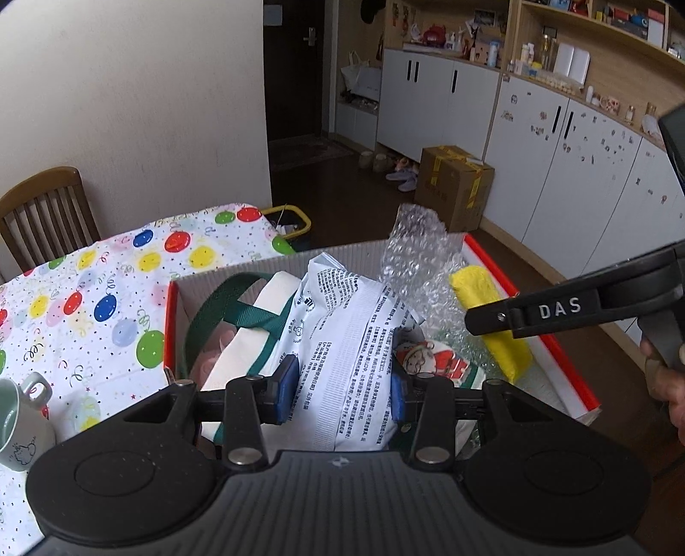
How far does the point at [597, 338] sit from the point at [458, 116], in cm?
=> 149cm
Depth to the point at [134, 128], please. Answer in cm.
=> 84cm
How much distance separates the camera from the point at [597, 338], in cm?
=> 124cm
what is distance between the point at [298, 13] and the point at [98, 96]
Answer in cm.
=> 221cm
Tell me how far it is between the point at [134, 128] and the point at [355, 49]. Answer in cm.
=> 232cm
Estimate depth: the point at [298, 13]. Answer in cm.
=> 200cm
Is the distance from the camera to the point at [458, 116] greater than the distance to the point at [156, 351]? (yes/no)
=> yes
